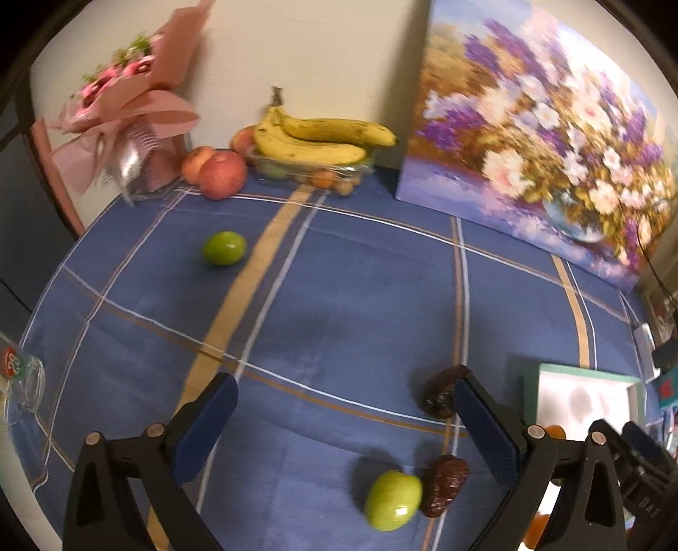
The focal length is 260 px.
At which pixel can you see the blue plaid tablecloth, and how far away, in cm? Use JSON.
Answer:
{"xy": [339, 297], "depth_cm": 25.7}

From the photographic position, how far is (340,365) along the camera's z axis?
8.67 inches

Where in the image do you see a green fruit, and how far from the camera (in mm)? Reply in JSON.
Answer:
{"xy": [393, 500], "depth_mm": 134}

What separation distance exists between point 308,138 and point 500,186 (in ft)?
0.95

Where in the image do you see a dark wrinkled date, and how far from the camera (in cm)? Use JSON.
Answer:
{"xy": [443, 485], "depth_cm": 14.7}

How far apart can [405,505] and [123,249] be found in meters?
0.45

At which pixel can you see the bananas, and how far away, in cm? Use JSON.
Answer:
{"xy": [322, 140], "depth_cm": 32.7}

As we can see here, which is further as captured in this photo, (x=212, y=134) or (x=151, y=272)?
(x=212, y=134)

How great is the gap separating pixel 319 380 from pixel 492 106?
38.7 cm

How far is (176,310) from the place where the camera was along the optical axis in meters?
0.23

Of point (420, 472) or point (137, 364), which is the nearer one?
point (420, 472)

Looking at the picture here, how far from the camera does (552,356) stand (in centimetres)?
22.9

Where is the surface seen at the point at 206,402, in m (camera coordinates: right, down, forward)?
(-0.048, 0.037, 0.078)

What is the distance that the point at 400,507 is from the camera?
13.1cm

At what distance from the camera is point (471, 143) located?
0.27m

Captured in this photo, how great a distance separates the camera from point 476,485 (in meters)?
0.16

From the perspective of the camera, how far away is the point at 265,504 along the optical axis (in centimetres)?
14.9

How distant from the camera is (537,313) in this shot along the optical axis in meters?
0.26

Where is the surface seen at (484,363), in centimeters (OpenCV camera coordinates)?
(14.2, 6.5, 22.7)

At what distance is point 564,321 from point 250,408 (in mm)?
389
